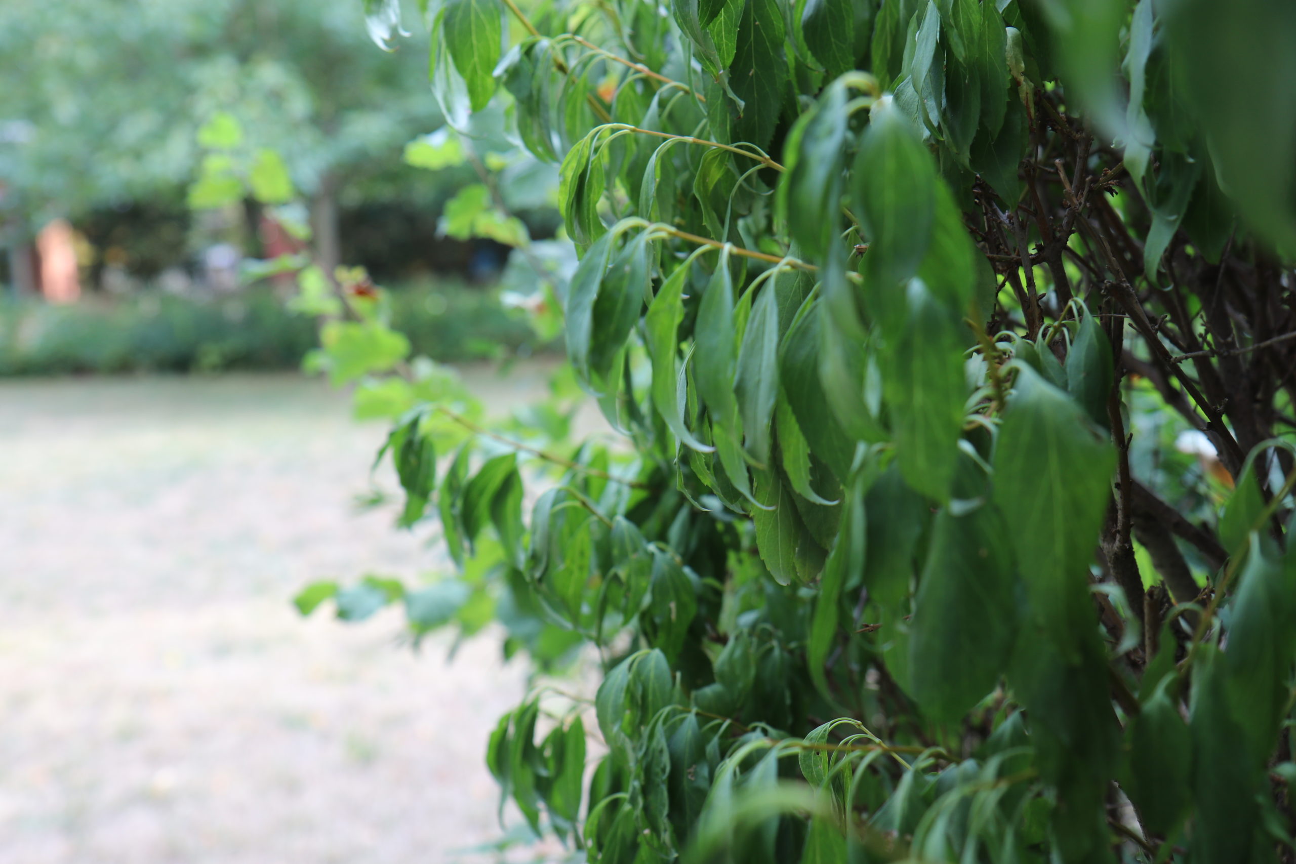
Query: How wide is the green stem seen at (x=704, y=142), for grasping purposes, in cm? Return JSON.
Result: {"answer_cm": 0.2}
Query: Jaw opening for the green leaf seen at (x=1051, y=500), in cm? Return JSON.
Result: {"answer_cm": 2.8}
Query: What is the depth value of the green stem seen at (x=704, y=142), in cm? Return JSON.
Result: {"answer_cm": 45.0}
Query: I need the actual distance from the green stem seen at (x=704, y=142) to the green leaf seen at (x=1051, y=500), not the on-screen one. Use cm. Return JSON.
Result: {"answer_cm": 15.7}
